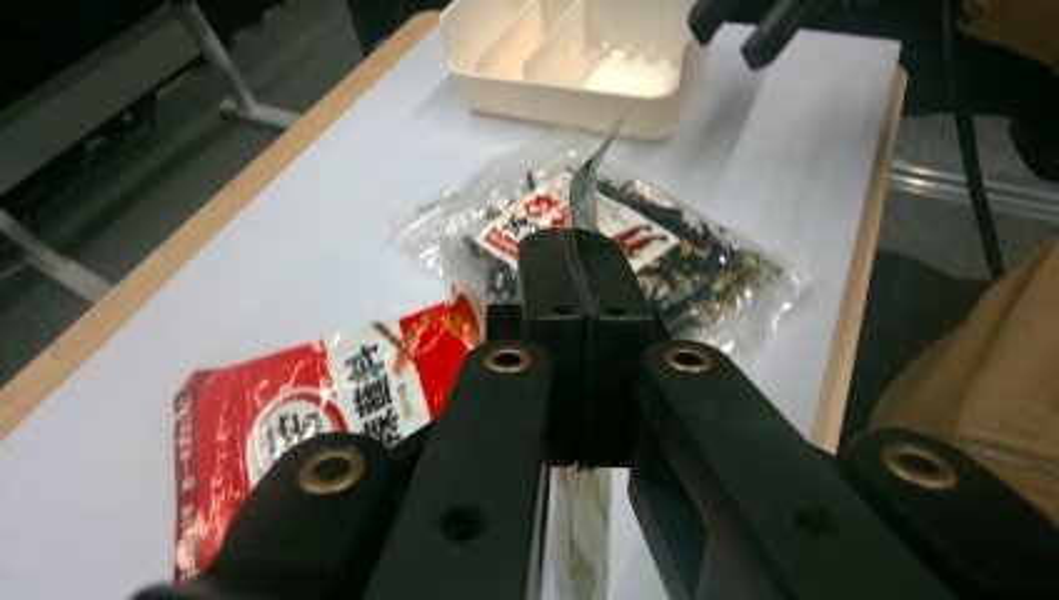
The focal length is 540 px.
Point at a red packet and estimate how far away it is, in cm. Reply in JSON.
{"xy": [363, 381], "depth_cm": 37.0}
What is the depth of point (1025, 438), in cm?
25.4
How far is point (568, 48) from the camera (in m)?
0.54
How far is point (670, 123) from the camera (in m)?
0.46
